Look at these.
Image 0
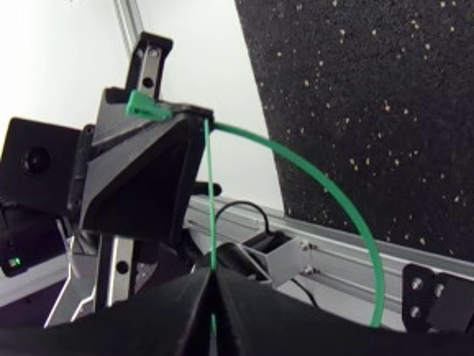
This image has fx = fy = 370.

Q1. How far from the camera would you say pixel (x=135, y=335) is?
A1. 51 mm.

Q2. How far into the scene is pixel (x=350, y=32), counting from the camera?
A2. 351 mm.

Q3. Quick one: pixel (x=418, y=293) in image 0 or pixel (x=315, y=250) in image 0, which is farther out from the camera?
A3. Pixel (x=315, y=250) in image 0.

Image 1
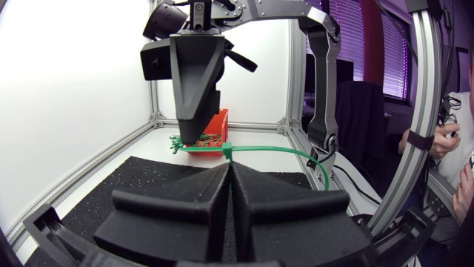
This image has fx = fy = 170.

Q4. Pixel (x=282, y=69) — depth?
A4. 741 mm.

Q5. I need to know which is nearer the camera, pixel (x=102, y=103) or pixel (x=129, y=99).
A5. Pixel (x=102, y=103).

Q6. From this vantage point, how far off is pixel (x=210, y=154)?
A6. 585 mm.

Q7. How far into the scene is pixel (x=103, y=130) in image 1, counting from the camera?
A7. 514 mm.

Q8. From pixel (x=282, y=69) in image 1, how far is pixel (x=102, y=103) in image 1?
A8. 791 mm.

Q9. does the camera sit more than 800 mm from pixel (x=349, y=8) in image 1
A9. Yes.

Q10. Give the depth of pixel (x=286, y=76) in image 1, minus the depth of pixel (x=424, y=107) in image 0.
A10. 431 mm.

